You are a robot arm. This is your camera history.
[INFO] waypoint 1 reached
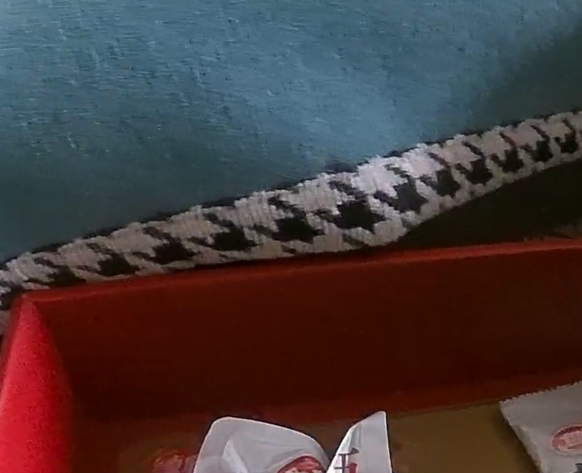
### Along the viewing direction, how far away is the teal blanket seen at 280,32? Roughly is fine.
7 inches.

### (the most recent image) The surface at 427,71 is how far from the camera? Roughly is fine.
7 inches.

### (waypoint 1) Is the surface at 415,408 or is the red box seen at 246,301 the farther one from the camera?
The surface at 415,408.

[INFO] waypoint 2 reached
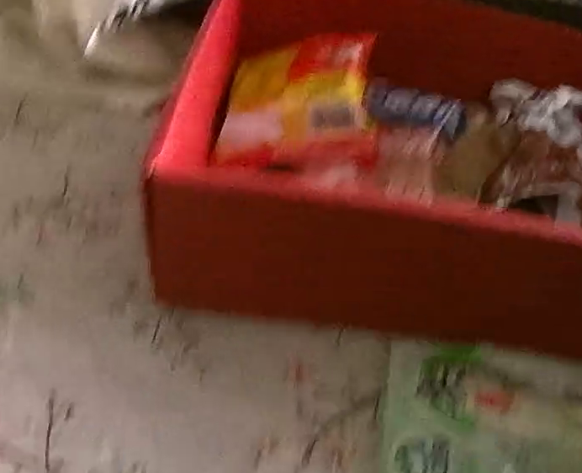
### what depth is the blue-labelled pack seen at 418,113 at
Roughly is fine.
12 inches.

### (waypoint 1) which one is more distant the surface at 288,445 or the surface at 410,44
The surface at 410,44.

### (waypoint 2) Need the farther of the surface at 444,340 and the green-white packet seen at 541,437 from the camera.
The surface at 444,340.

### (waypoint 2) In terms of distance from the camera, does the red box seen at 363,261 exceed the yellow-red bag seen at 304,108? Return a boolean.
False

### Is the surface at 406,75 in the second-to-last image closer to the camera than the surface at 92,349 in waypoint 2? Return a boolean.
True

